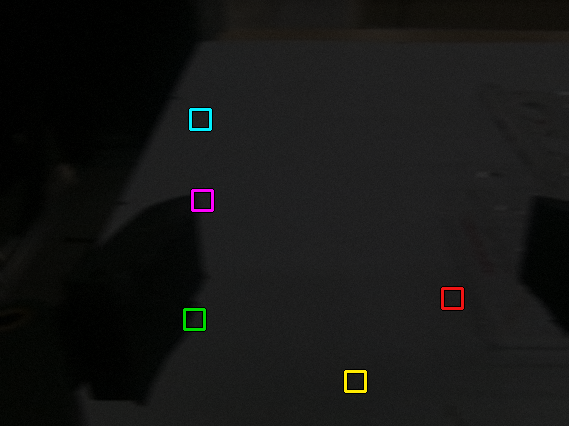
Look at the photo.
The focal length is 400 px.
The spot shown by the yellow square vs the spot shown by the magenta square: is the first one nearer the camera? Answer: yes
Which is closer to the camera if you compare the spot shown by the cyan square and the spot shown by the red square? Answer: the spot shown by the red square
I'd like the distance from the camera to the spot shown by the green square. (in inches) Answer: ~6.6 inches
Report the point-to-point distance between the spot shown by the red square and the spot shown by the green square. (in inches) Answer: ~4.3 inches
